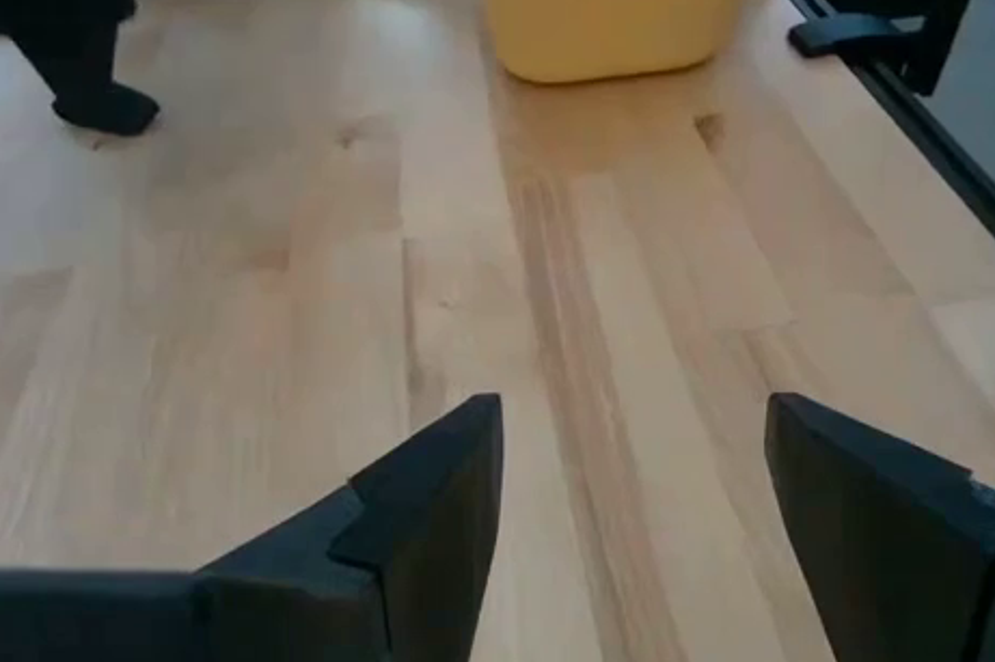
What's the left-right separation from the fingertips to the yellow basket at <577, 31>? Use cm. 0.8 cm left.
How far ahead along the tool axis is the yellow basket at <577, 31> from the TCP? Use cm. 26.2 cm.
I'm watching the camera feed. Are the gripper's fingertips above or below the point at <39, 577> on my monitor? Above.
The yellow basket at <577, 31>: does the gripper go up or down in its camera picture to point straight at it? Up.
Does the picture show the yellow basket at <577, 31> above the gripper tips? Yes.
